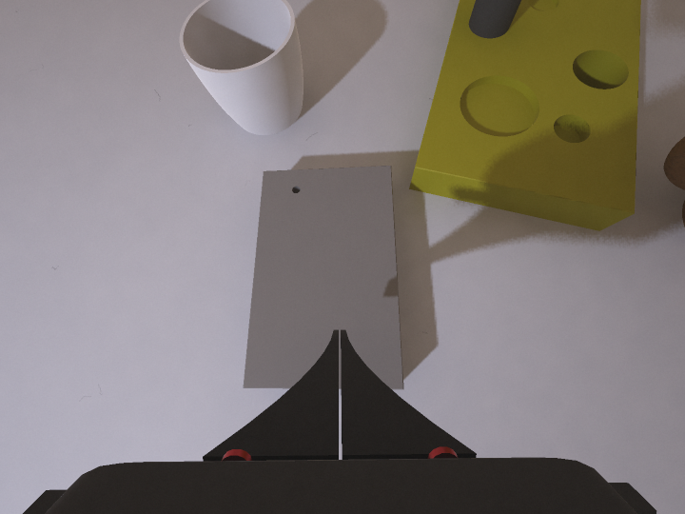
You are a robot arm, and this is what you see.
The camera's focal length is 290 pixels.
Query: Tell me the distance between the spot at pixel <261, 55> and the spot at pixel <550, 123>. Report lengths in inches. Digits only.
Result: 7.7
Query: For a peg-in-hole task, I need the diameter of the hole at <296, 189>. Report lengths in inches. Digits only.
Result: 0.2
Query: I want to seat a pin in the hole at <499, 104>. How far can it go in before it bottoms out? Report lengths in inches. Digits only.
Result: 0.2
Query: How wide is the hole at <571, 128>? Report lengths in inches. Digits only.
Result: 0.8
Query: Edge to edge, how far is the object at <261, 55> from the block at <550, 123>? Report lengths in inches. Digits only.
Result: 3.4
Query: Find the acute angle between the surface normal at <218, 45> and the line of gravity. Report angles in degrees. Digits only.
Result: 85
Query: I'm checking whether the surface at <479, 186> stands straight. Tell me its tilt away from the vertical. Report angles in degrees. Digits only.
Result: 1
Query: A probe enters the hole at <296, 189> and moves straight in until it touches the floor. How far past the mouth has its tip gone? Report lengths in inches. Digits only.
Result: 0.2
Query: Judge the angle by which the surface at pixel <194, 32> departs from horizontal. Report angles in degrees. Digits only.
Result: 89
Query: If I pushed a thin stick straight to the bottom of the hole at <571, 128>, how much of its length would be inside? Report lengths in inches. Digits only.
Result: 0.3
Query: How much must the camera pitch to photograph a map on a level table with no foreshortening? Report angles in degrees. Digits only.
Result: 18
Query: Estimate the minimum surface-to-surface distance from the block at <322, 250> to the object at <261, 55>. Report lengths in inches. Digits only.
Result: 1.6
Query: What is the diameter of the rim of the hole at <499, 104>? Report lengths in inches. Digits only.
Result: 1.8
